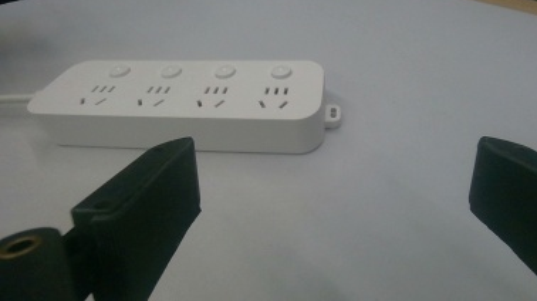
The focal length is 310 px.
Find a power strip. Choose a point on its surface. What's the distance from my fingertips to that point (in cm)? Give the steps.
Where the fingertips would meet: at (325, 148), depth ≈ 11.2 cm
Power strip: at (185, 107), depth ≈ 19.9 cm
Ahead = object depth − fingertip depth = 19.9 − 11.2 = 8.7 cm
Right of the fingertips ≈ -8.3 cm
Down from the fingertips ≈ -2.1 cm
Straight-line distance = √(ahead² + right² + down²) = √(8.7² + (-8.3)² + (-2.1)²) = 12.2 cm
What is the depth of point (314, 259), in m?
0.15
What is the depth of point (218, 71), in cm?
22.5
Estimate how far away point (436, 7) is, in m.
0.37
